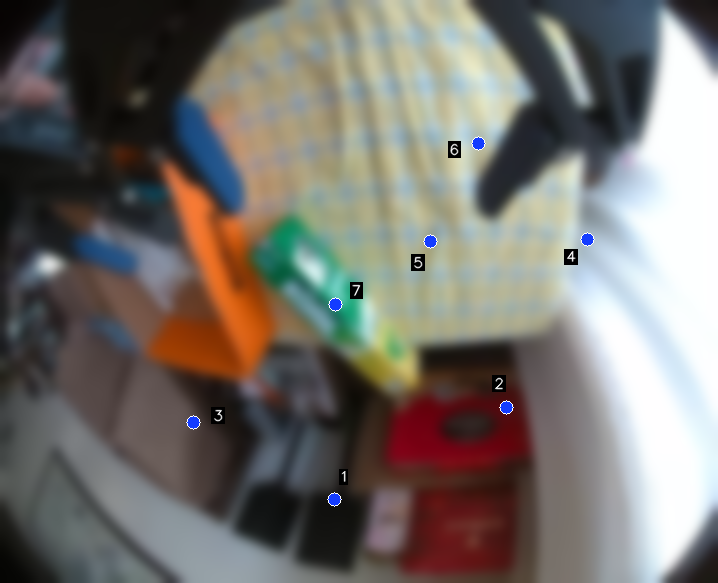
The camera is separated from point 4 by 35.8 centimetres.
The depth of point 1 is 58.8 centimetres.
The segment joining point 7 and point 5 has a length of 11.1 centimetres.
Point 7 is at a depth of 26.4 centimetres.
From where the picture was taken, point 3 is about 75.5 centimetres away.
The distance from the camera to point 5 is 26.6 centimetres.
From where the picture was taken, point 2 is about 49.4 centimetres away.
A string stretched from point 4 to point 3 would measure 118.4 centimetres.
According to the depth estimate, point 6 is 20.2 centimetres from the camera.
